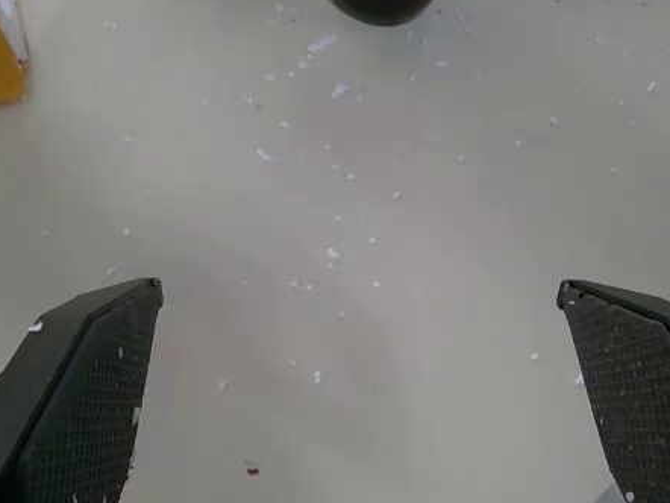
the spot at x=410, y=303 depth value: 236 mm
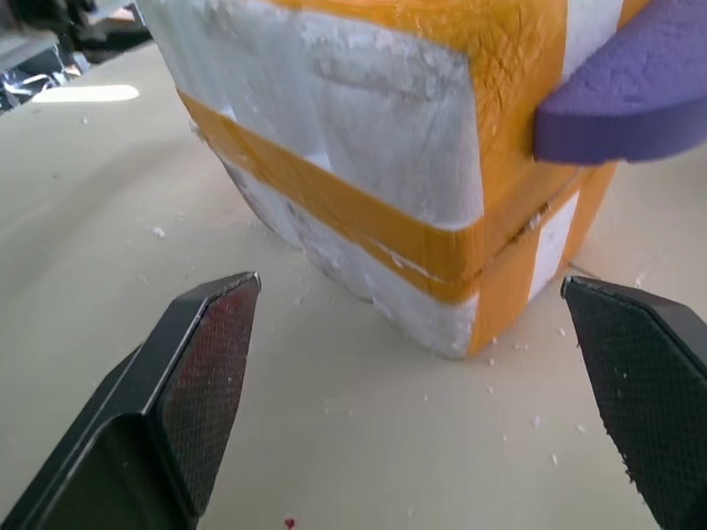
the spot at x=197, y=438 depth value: 68 mm
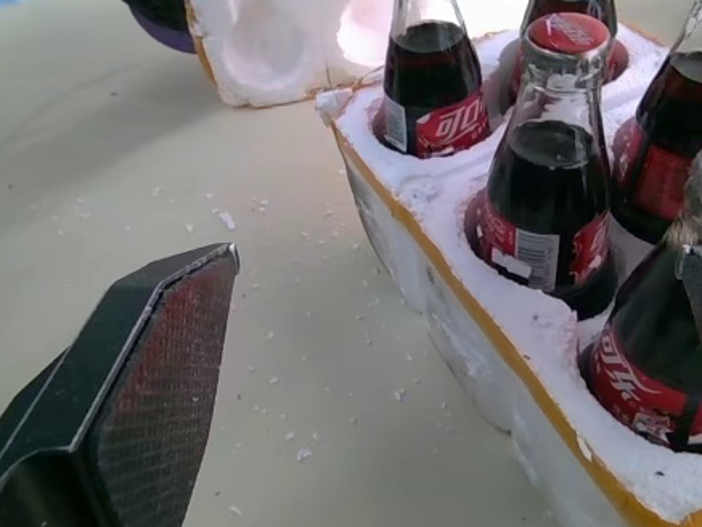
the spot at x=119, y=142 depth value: 511 mm
